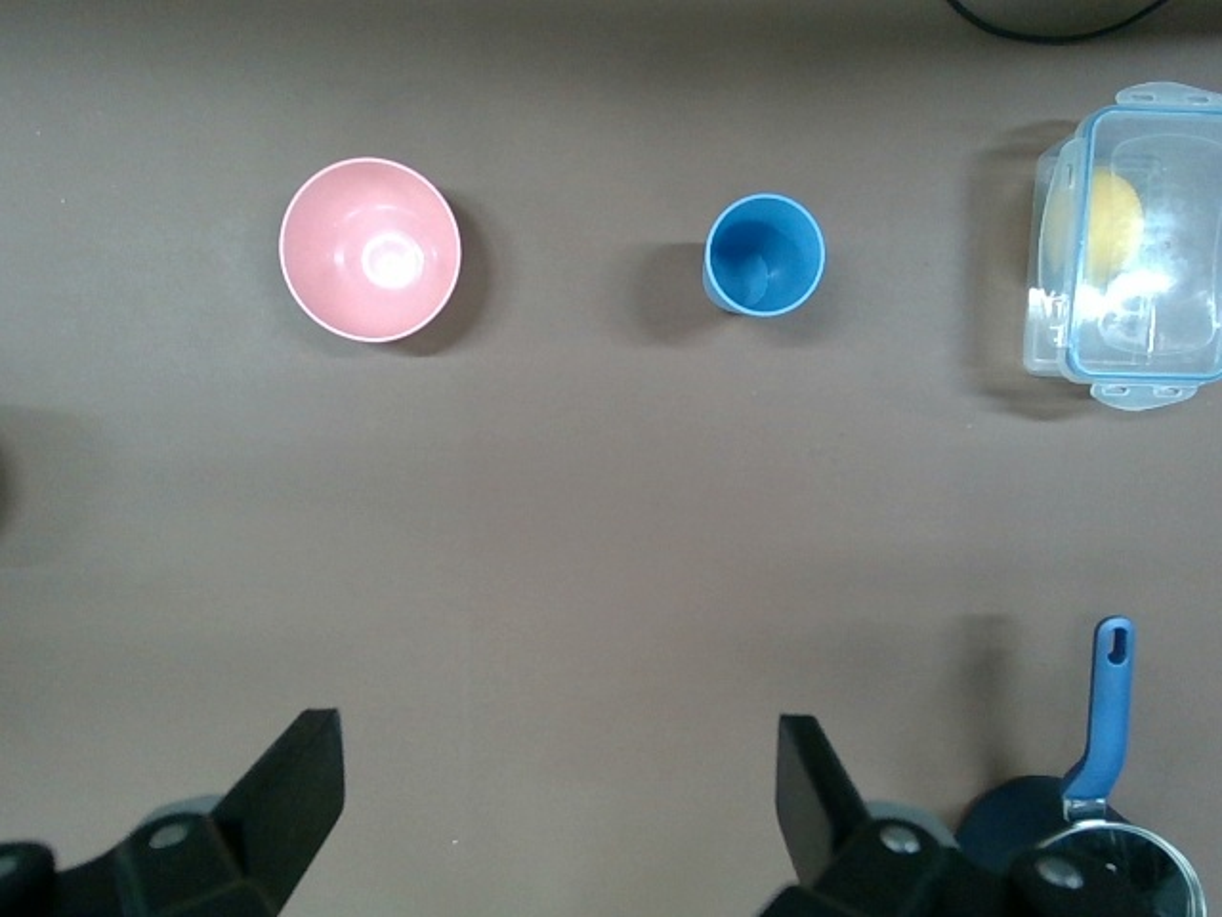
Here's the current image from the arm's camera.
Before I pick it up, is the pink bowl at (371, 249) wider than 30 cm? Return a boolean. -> false
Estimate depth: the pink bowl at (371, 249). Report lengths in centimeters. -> It's 58.8 cm away.
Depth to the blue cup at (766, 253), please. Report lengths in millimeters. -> Maybe 593 mm.
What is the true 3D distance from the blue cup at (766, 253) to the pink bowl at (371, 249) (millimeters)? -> approx 316 mm
